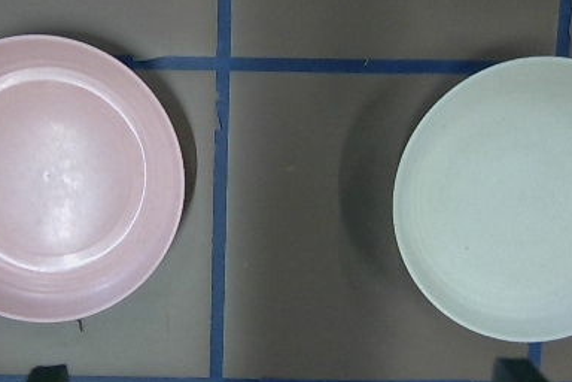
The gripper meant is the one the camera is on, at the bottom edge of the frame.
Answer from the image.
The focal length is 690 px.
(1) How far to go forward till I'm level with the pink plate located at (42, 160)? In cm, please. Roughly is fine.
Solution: 35 cm
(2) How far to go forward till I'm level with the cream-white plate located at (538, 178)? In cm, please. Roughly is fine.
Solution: 34 cm
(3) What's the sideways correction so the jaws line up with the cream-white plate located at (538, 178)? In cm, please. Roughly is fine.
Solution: 21 cm right
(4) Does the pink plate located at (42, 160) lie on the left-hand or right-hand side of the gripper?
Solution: Left
